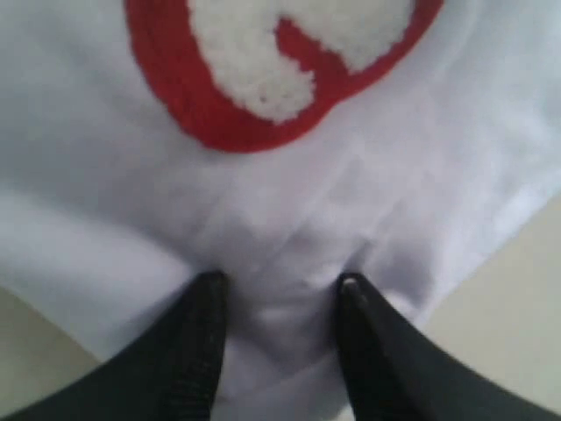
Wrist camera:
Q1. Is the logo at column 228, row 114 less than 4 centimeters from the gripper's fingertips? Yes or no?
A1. No.

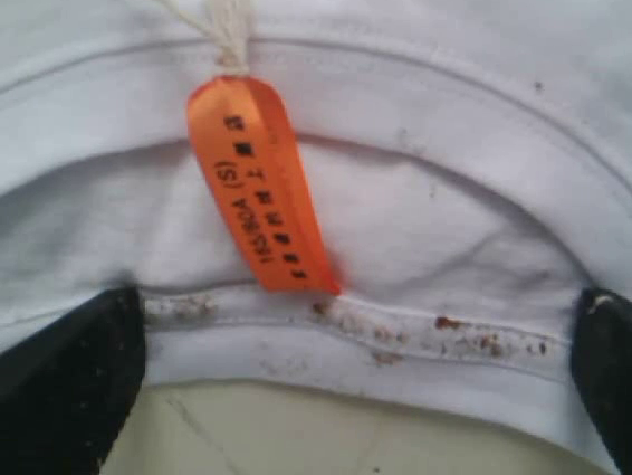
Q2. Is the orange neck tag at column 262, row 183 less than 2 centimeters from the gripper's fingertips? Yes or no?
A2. No.

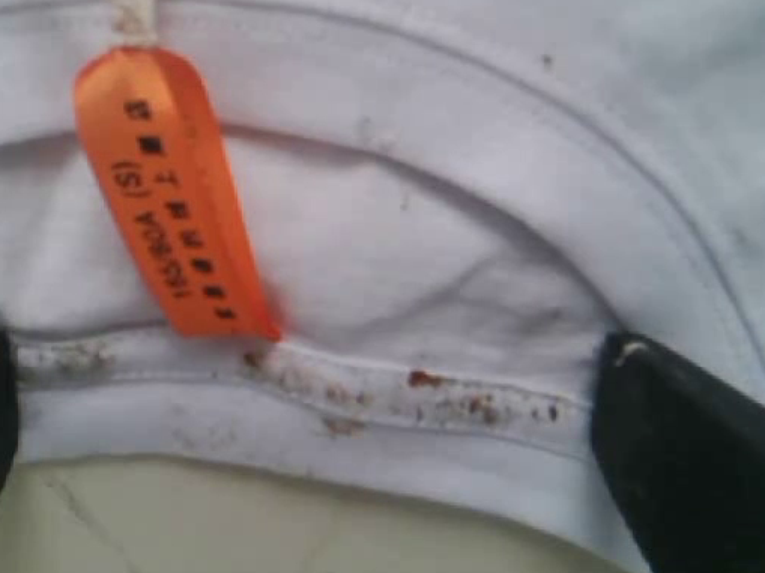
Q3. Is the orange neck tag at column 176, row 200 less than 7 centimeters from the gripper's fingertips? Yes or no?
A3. Yes.

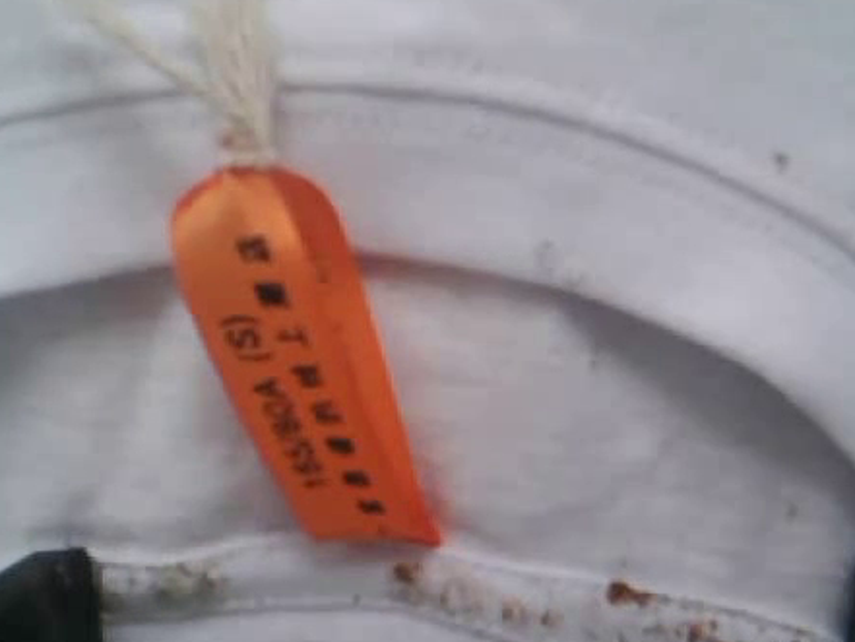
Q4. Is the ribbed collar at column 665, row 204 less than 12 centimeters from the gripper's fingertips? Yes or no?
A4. Yes.

